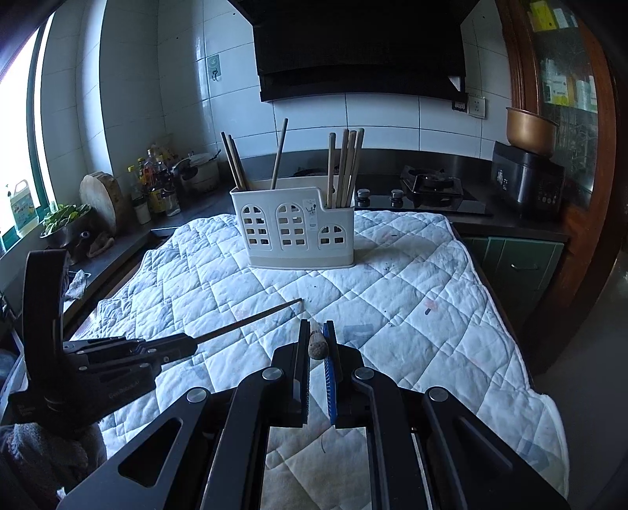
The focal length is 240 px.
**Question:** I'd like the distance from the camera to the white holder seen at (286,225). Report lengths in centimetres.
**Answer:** Around 37.0 cm

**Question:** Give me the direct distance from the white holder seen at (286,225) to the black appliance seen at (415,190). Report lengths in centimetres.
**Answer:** Around 58.2 cm

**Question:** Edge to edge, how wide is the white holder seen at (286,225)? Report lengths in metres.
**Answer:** Around 0.187 m

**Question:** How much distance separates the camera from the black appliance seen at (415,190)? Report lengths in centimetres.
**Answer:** Around 75.1 cm

